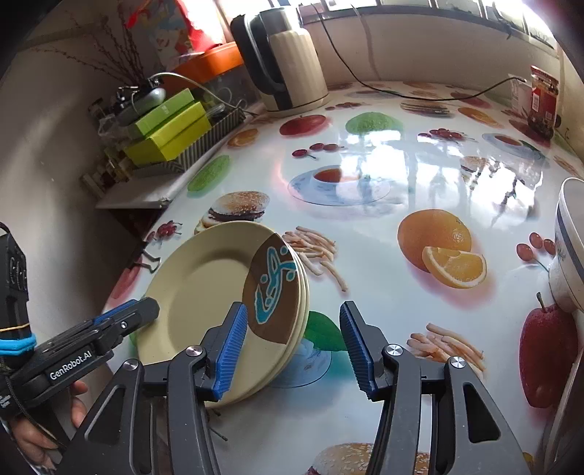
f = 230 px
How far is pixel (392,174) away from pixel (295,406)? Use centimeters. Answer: around 22.2 cm
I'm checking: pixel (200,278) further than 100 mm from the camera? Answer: yes
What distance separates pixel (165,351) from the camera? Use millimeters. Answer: around 145 mm
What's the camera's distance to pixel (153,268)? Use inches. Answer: around 9.7 in
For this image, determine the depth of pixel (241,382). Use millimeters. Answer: around 105 mm
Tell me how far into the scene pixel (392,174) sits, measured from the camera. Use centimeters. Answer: around 20.7 cm
